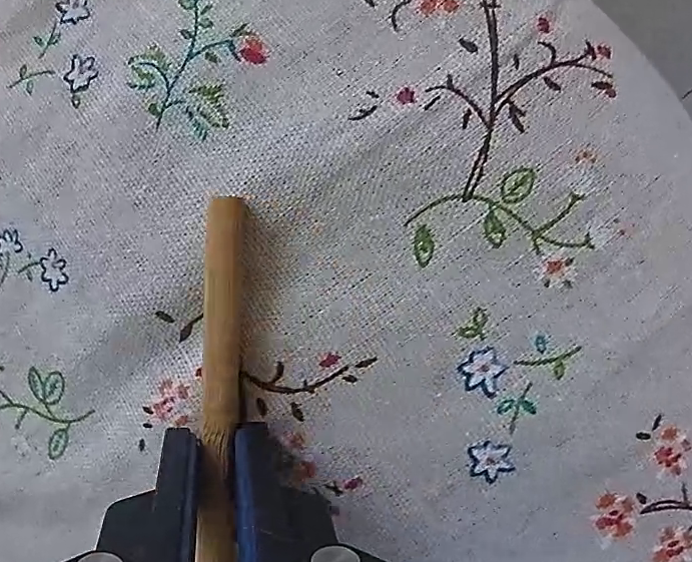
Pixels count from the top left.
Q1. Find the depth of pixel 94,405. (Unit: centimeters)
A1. 13.0

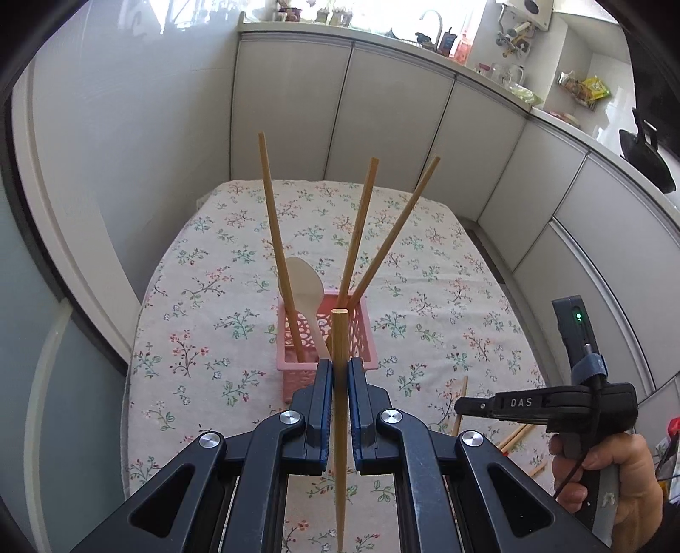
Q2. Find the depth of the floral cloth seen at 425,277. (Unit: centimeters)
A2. 44.6

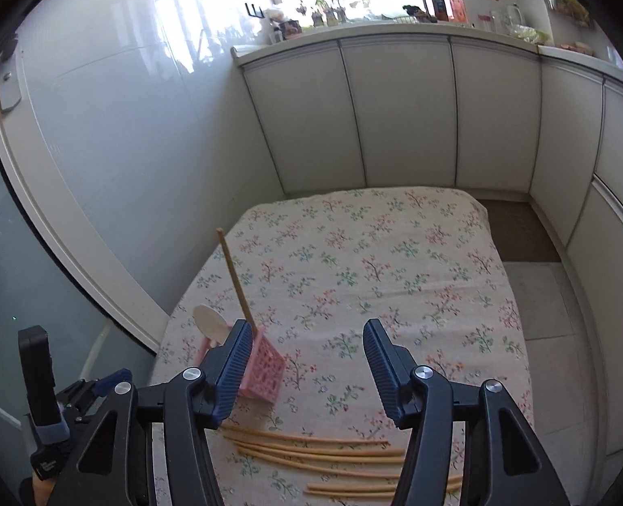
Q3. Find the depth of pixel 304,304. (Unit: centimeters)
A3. 41.4

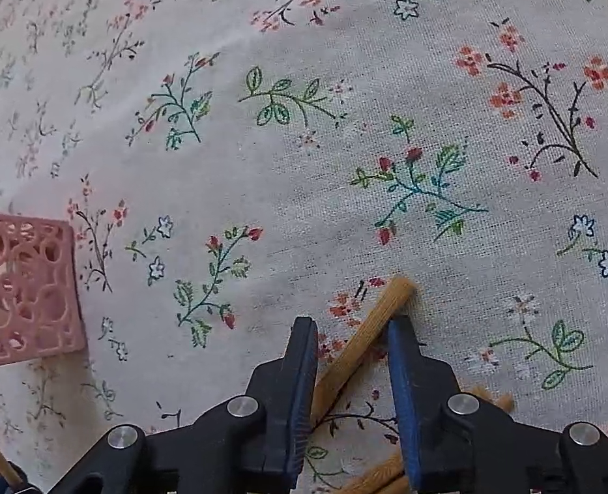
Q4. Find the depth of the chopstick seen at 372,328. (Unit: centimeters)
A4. 12.6

